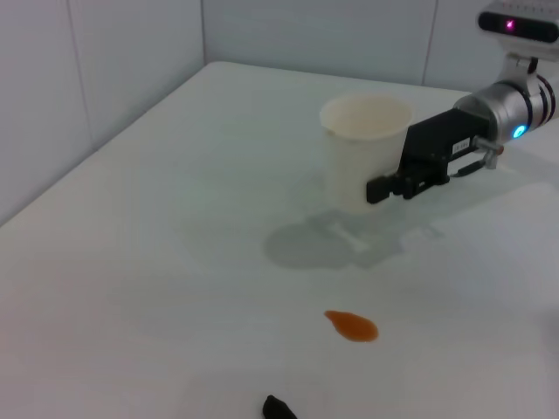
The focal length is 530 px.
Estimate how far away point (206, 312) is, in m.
0.433
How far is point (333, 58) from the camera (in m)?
0.938
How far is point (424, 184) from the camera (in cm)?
44.0
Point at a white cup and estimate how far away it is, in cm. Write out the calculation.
Location: (365, 126)
Edges: (366, 93), (366, 212)
Apparent size = 212 - 93 = 119 px
Physical size: about 9.7 cm
Distance from the camera = focal length * physical size / apparent size = 530 * 9.7 / 119 = 43.2 cm
